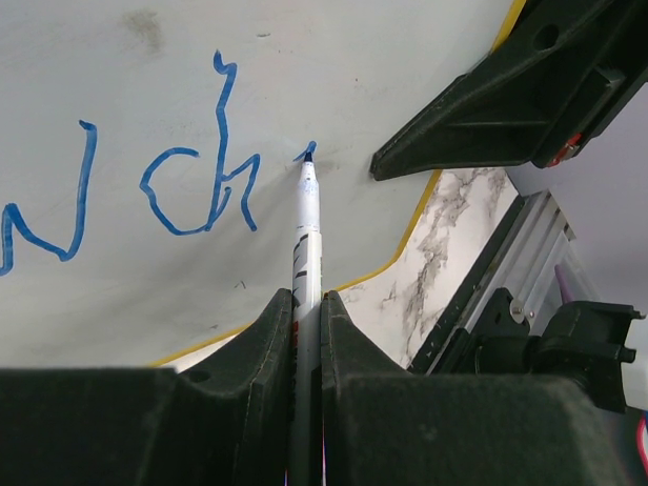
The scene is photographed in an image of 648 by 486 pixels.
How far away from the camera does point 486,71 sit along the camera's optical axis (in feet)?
0.517

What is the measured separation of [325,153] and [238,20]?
0.064 metres

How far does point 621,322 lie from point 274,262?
30.7 cm

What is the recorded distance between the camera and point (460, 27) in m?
0.143

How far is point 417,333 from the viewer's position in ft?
1.323

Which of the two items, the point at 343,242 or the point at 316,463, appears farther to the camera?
the point at 343,242

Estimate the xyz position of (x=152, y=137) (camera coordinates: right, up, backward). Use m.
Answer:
(-0.050, 0.031, -0.120)

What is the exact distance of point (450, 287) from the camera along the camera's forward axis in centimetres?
44.8

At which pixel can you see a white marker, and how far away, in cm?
[306,227], 14.0 cm

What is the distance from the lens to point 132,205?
136 mm

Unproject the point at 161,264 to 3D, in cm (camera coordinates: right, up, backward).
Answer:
(-6.6, -0.9, -16.7)

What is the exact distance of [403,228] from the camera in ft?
0.820

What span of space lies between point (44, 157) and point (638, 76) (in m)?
0.208

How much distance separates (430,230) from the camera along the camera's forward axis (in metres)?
0.449

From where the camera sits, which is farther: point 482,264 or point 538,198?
point 538,198

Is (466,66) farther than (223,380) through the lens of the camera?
Yes

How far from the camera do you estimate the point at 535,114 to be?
0.181 metres
